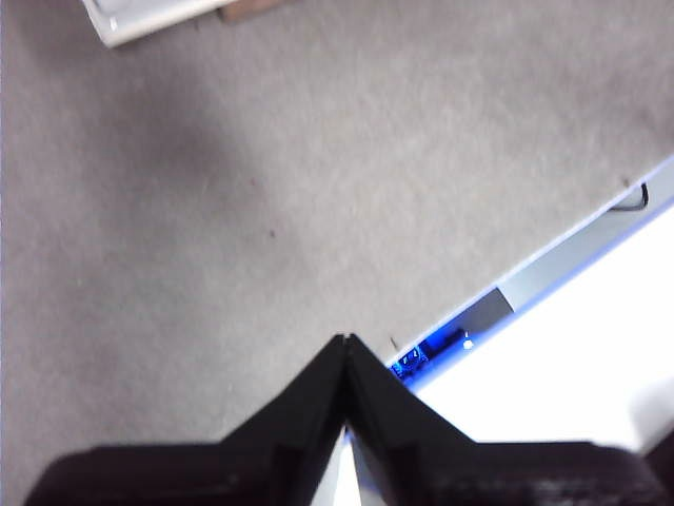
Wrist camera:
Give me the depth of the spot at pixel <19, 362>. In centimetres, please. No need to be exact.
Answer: 28 centimetres.
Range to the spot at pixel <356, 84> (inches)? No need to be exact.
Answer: 13 inches.
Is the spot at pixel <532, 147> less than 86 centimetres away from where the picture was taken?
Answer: Yes.
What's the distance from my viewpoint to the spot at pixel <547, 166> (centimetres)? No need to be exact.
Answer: 35 centimetres.
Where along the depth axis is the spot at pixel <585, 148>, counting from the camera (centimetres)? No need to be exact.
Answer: 36 centimetres.
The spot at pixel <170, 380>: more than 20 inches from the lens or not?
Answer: No.
